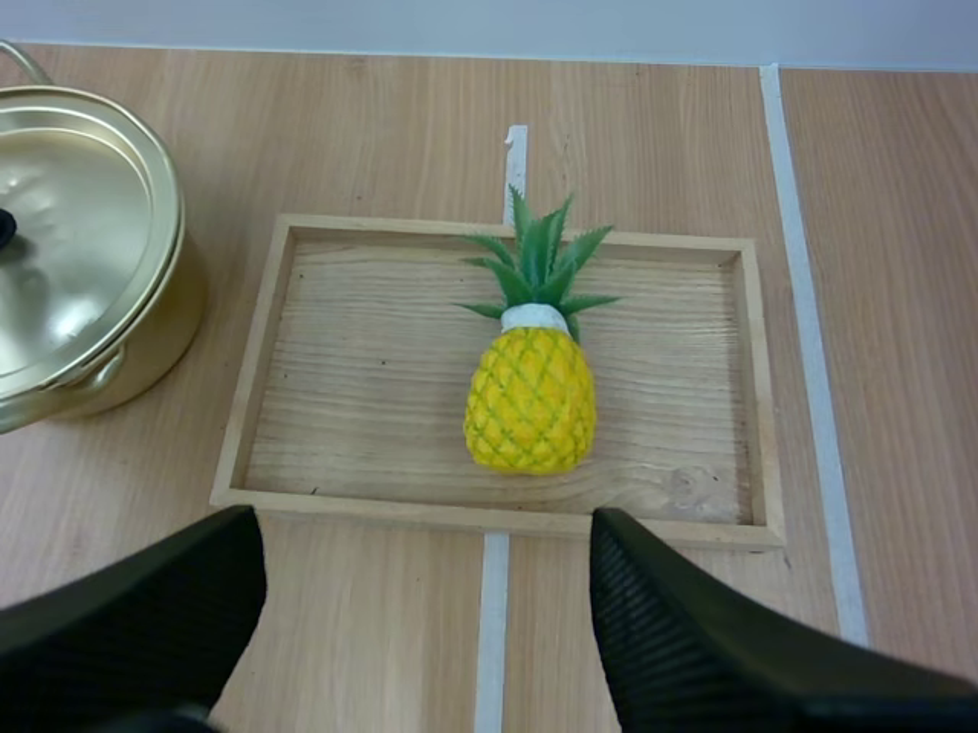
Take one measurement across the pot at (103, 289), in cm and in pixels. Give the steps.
Real size ≈ 15.4 cm
Edge pixels: (103, 98), (103, 410)
Size in the image = 410 − 98 = 312 px
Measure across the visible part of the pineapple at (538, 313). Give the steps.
Real size ≈ 11.1 cm
Edge pixels: (528, 472), (545, 216)
Size in the image = √((545 − 528)² + (472 − 216)²) = 257 px
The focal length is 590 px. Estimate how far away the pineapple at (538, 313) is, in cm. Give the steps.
Depth = focal length × real size ÷ size in the image = 590 × 11.1 ÷ 257 = 25.5 cm
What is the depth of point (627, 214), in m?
0.350
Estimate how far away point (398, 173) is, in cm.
36.3
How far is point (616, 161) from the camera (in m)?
0.363
